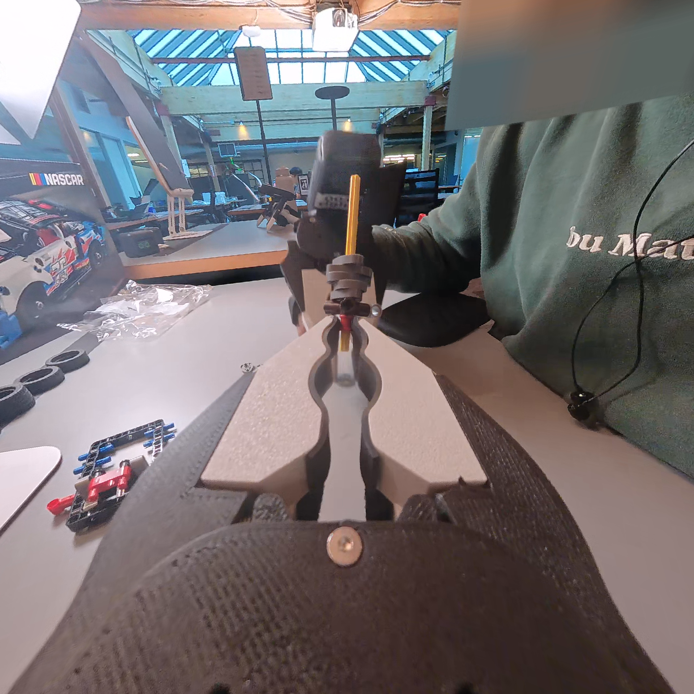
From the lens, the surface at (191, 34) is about 4791 millimeters away.
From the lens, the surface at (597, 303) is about 231 millimeters away.
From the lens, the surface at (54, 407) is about 320 millimeters away.
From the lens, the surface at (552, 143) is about 278 millimeters away.
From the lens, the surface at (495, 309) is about 390 millimeters away.
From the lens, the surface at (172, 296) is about 559 millimeters away.
